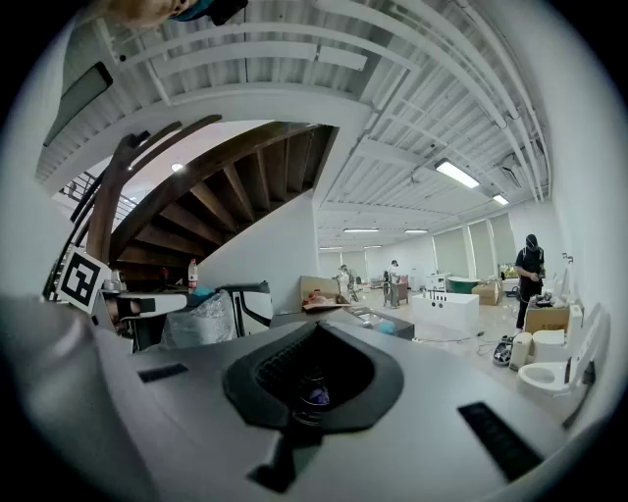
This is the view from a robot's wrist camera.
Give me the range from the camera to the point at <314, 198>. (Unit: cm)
236 cm.
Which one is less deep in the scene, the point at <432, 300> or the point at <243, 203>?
The point at <243, 203>.
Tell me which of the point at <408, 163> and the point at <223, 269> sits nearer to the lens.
The point at <408, 163>.
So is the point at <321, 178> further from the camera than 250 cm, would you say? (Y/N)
N.
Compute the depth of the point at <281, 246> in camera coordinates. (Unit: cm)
208 cm.
